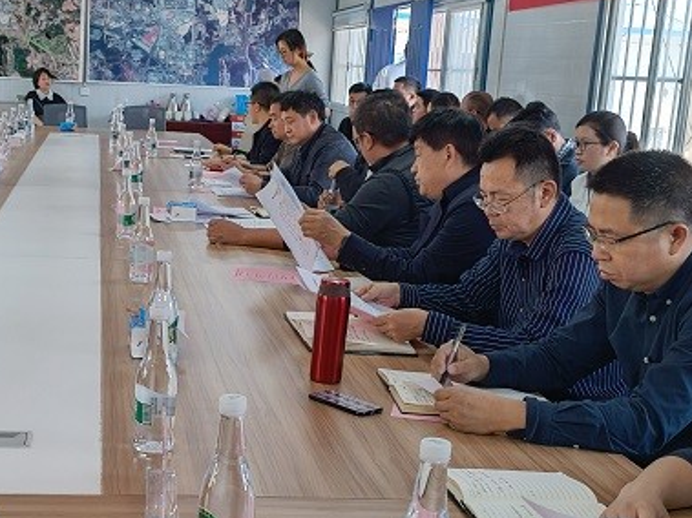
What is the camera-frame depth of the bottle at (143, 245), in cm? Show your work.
Opposite edges: (141, 195), (141, 283)
Actual size across the view: about 24.5 cm
Size in the image = 283 - 195 = 88 px
Focal length: about 1140 px
Distance = focal length * actual size / size in the image = 1140 * 24.5 / 88 = 317.4 cm
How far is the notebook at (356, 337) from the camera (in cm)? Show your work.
Opposite edges: (294, 333), (411, 345)
Actual size across the view: about 27.4 cm
Size in the image = sqrt((411 - 294)^2 + (345 - 333)^2) = 118 px
Distance = focal length * actual size / size in the image = 1140 * 27.4 / 118 = 264.7 cm
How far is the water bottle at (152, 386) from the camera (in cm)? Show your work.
Opposite edges: (163, 320), (148, 458)
Actual size across the view: about 22.1 cm
Size in the image = sqrt((163 - 148)^2 + (458 - 320)^2) = 139 px
Distance = focal length * actual size / size in the image = 1140 * 22.1 / 139 = 181.3 cm
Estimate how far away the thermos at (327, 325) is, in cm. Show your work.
Opposite edges: (336, 276), (323, 387)
Actual size across the view: about 22.5 cm
Size in the image = sqrt((336 - 323)^2 + (387 - 276)^2) = 112 px
Distance = focal length * actual size / size in the image = 1140 * 22.5 / 112 = 229.0 cm
